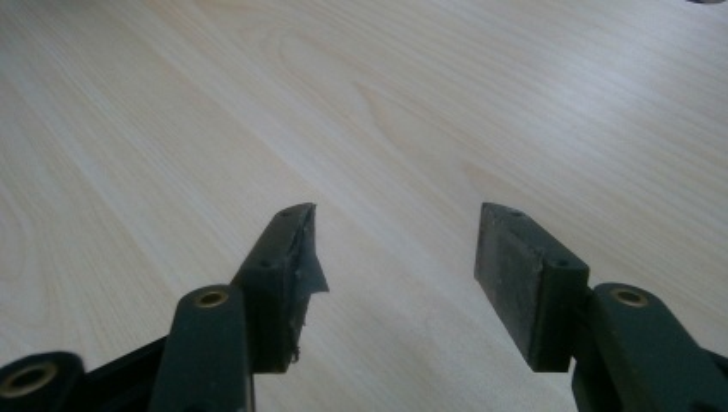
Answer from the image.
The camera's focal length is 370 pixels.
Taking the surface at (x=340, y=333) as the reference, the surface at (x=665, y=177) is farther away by 40 millimeters.
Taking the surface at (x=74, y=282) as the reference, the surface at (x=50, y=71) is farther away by 74 millimeters.
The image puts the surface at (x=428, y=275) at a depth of 171 millimeters.
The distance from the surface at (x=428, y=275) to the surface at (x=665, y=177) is 143 millimeters.
